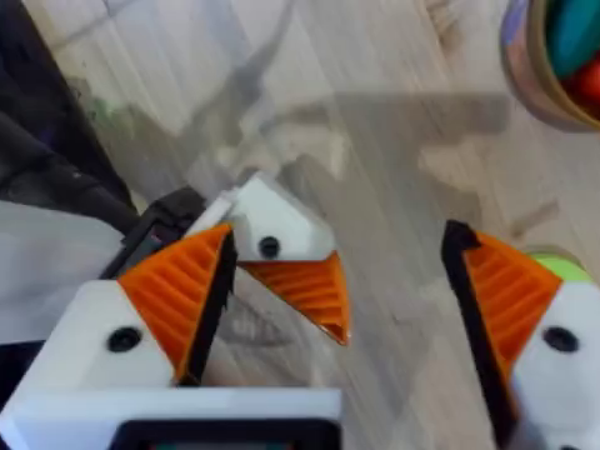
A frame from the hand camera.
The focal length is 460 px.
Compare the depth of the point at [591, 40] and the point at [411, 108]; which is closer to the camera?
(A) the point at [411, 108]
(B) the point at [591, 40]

(B) the point at [591, 40]

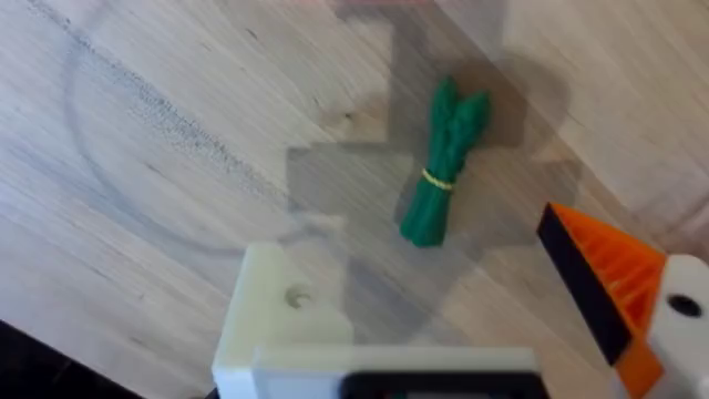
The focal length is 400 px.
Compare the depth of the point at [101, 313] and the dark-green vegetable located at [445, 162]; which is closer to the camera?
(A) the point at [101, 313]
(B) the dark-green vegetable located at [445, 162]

(B) the dark-green vegetable located at [445, 162]

